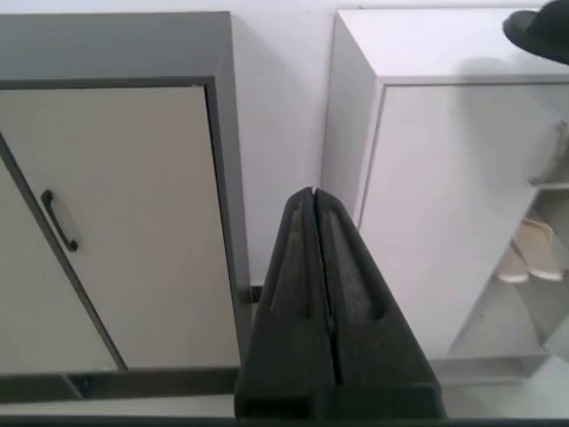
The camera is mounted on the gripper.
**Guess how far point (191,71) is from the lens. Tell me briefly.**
The depth is 43.0 cm.

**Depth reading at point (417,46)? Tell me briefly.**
49.6 cm.

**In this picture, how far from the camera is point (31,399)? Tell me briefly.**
Somewhere near 89.6 cm.

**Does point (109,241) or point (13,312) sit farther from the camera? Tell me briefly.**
Looks like point (13,312).

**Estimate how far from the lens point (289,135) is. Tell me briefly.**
About 78.6 cm.

